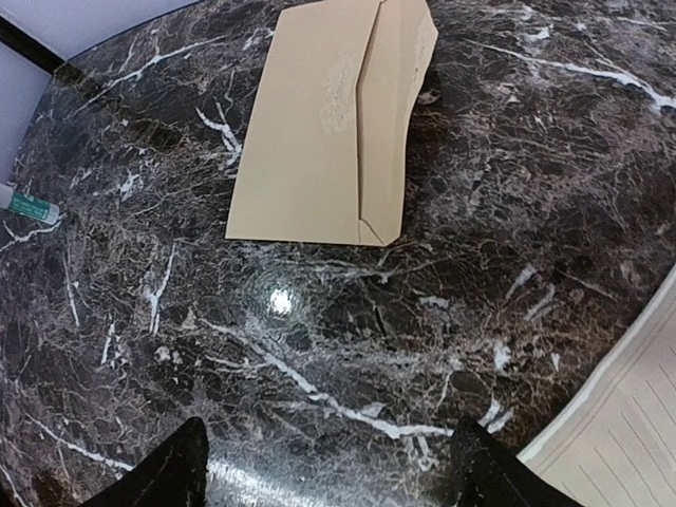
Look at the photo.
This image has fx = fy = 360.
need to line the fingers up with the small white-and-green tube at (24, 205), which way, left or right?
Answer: left
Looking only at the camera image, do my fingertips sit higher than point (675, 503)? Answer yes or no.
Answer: yes
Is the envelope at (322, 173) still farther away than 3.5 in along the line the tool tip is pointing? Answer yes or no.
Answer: yes
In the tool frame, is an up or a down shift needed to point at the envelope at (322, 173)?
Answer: up
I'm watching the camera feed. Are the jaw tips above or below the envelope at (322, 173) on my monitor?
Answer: below
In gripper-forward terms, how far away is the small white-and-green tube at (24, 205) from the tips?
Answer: 22.3 cm
